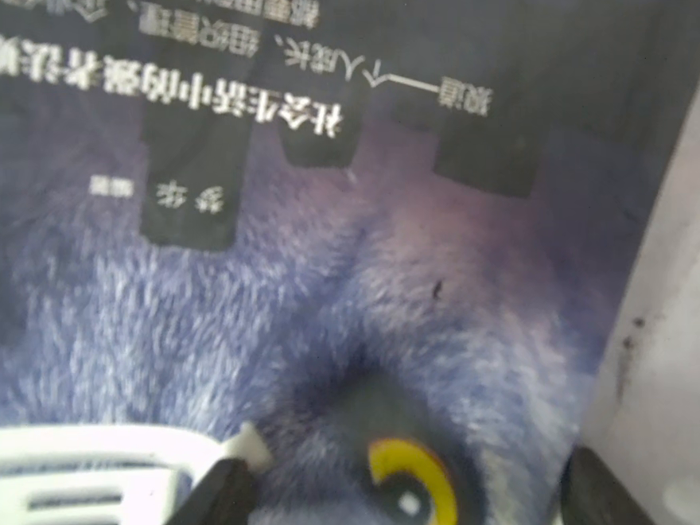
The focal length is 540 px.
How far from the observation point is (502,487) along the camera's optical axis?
0.306 ft

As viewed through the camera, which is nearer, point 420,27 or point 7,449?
point 420,27

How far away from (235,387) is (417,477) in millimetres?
33

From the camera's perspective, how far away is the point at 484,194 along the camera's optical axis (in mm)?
80

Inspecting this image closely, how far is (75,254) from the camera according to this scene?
0.08 metres

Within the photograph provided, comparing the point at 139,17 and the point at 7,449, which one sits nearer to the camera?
the point at 139,17

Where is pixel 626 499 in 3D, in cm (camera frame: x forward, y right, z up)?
(8.0, 4.0, -3.2)

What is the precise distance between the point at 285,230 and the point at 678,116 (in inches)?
2.45

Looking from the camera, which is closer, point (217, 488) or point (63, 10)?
point (63, 10)

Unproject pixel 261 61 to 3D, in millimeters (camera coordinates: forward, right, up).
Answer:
(74, -12, 27)

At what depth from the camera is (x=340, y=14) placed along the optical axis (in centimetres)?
7.2

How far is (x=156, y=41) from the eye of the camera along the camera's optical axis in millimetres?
72

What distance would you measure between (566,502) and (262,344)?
56 mm

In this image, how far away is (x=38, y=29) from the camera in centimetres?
7.0

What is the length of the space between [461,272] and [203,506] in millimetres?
50

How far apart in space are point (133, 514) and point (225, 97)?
0.222ft

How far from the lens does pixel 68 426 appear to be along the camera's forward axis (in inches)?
3.61

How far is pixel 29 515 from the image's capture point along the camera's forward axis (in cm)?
9.9

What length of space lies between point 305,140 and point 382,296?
0.087 ft

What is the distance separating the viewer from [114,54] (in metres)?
0.07

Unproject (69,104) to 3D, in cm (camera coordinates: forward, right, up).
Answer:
(7.4, -3.8, 2.1)
